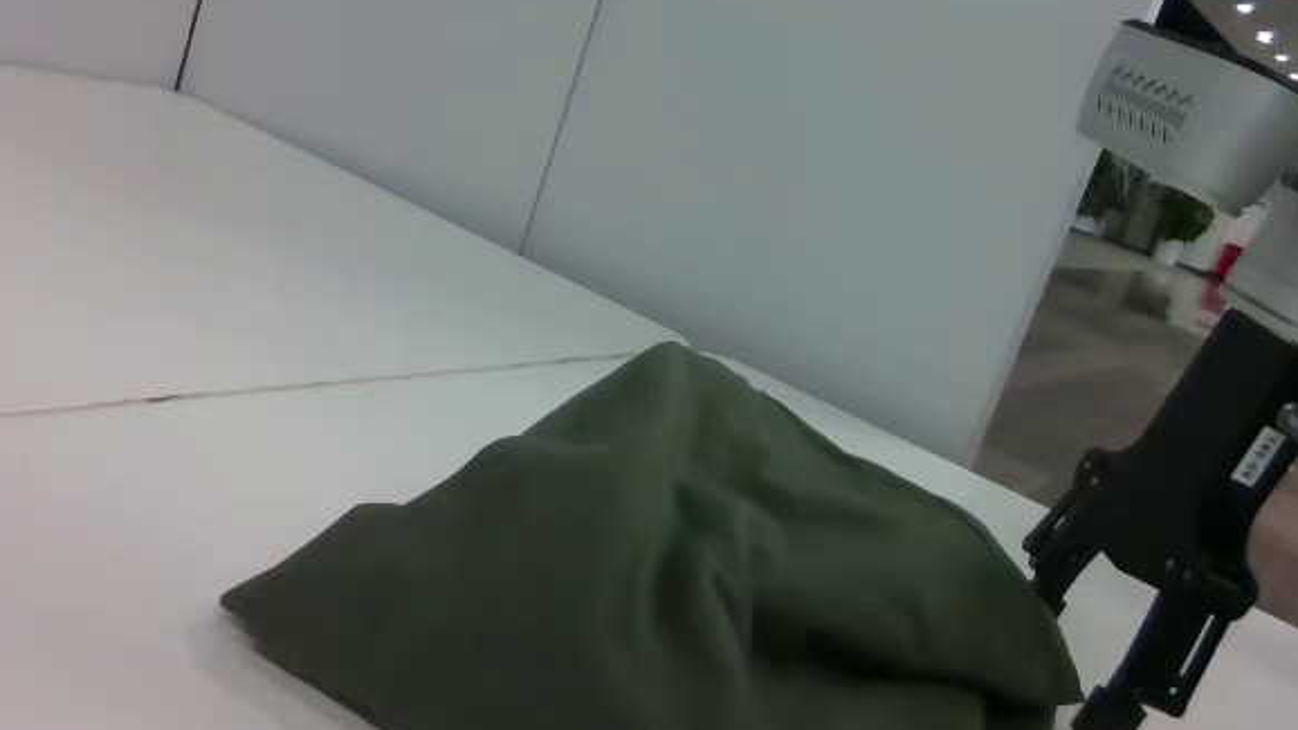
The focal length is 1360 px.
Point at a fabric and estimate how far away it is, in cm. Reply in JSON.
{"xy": [665, 605], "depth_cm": 41.8}
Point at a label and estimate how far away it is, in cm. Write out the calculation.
Pixel: (1269, 443)
Endpoints: (1241, 482), (1276, 432)
Apparent size = sqrt((1276 - 1241)**2 + (482 - 432)**2) = 61 px
Real size ~ 2.1 cm
Distance = focal length * real size / apparent size = 1360 * 2.1 / 61 = 46.8 cm
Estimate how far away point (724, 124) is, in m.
1.004
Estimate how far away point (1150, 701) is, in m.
0.499
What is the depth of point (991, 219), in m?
0.913
